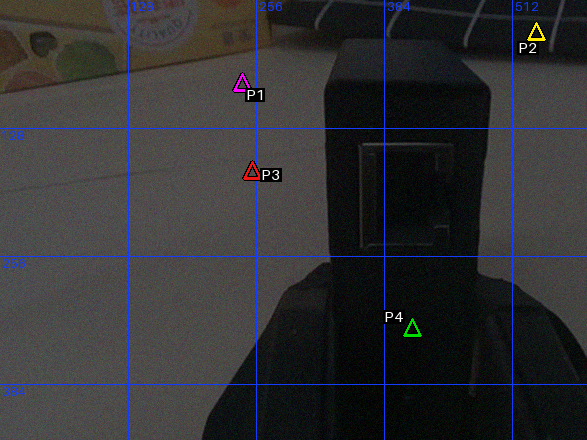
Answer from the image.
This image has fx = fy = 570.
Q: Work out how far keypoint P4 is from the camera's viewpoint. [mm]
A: ~79 millimeters
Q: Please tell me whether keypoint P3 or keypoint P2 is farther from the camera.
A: Keypoint P2
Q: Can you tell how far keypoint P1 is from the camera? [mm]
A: ~283 millimeters
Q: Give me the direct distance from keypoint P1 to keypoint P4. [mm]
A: ~224 millimeters
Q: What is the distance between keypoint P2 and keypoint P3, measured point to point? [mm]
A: ~157 millimeters
